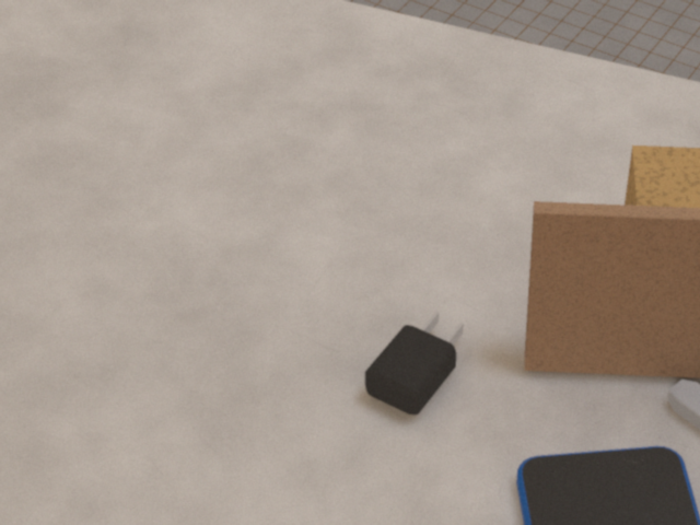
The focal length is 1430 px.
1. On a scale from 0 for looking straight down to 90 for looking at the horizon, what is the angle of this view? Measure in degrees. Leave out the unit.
45
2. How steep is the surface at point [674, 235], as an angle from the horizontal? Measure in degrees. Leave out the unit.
74
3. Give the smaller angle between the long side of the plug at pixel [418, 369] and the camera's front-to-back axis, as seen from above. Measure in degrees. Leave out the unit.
36
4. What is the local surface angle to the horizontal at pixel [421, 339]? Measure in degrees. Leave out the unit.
0
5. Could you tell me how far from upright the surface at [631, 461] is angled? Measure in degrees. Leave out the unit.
90
